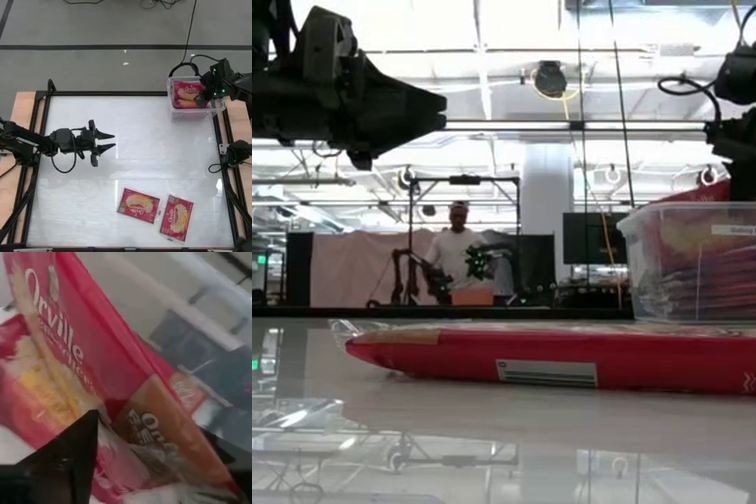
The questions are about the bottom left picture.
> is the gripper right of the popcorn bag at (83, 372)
Yes.
